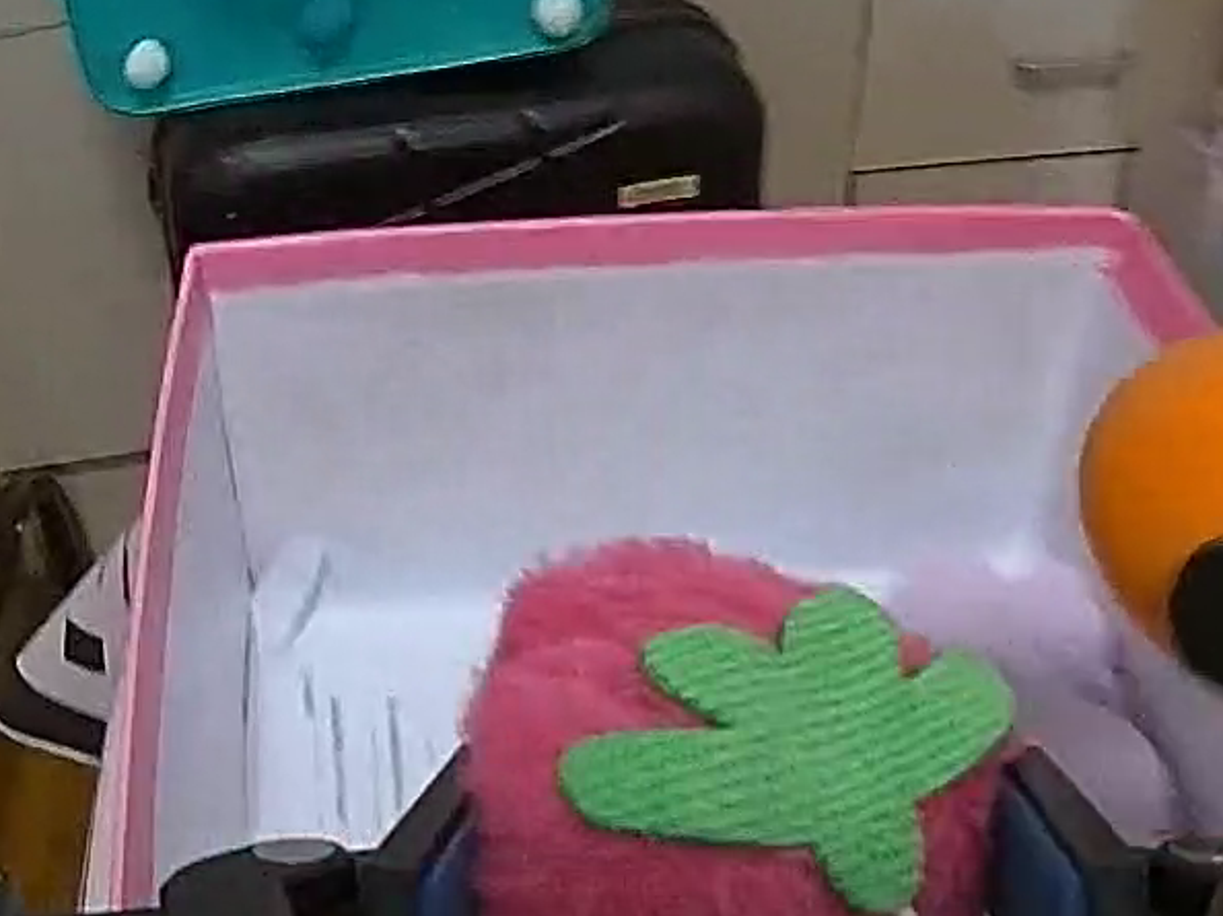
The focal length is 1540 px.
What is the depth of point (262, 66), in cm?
79.9
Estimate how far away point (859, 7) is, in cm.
109.3
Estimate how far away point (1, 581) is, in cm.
102.8
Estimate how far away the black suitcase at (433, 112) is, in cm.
88.8
